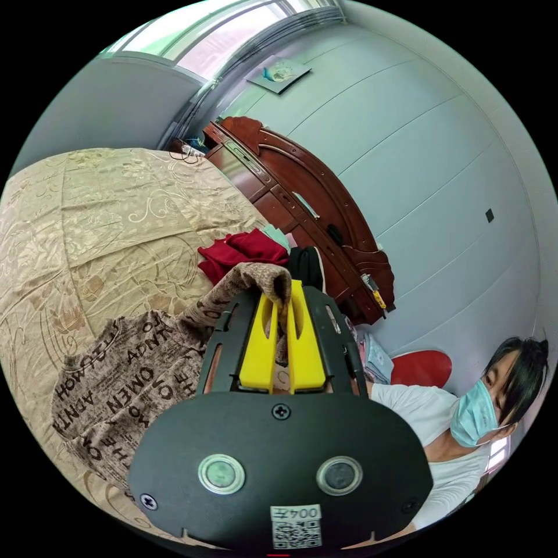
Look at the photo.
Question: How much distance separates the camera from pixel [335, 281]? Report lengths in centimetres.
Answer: 115.8 cm

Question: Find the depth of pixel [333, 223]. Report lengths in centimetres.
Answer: 120.3 cm

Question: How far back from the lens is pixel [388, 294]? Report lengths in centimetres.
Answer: 122.1 cm

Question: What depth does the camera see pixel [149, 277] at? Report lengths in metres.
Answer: 0.393 m

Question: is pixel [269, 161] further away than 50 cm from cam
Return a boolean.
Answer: true

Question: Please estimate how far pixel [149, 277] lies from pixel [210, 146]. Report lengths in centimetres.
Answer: 164.8 cm

